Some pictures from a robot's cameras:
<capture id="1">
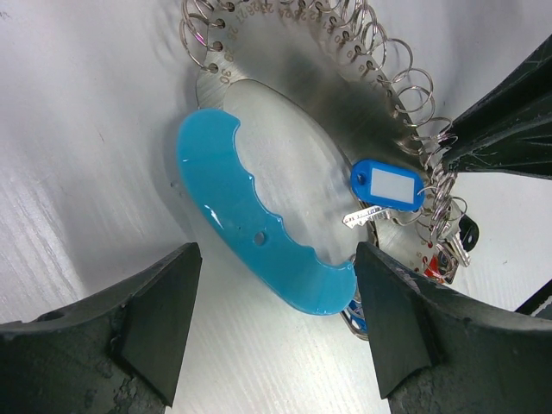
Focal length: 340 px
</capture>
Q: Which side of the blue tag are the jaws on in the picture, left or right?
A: left
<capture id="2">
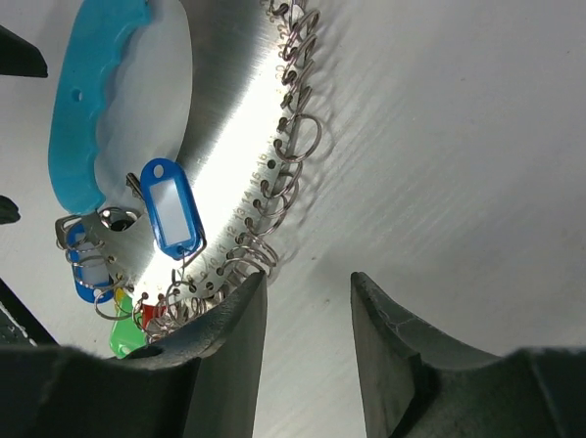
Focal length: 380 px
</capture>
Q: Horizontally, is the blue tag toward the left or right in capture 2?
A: left
